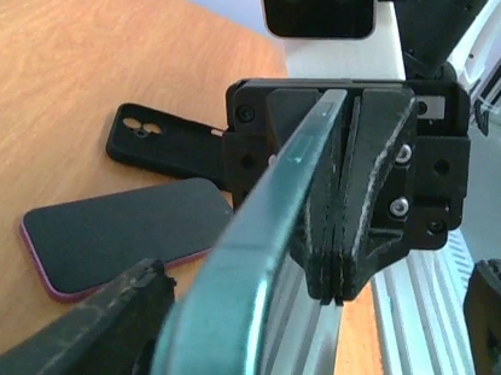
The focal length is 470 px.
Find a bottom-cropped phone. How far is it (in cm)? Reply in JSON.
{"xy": [83, 242], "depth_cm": 30.4}
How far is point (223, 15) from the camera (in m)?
0.783
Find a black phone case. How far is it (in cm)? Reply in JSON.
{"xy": [150, 140], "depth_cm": 42.1}
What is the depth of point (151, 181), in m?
0.388
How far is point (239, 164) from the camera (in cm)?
20.3
